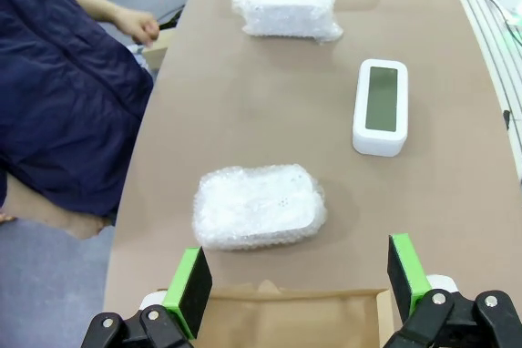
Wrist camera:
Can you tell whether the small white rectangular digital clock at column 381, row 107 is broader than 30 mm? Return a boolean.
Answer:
true
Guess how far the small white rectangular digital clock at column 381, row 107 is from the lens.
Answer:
42.8 cm
